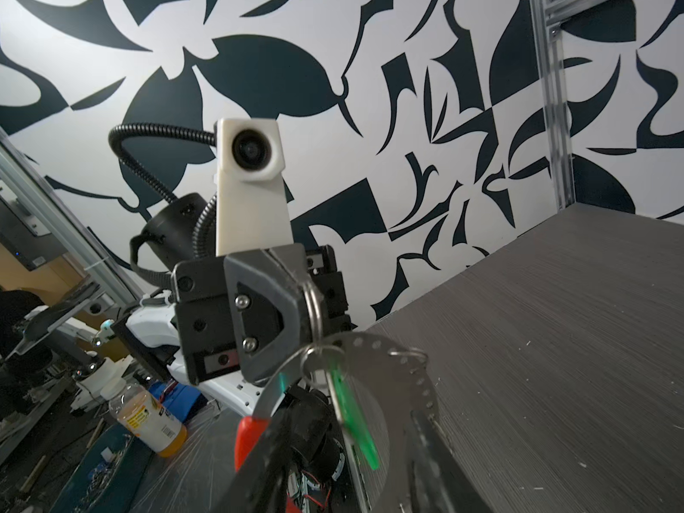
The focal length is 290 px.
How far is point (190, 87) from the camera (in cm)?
51.5
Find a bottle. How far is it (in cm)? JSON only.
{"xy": [137, 410], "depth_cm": 58.9}
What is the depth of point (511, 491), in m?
0.345
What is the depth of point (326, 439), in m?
0.402
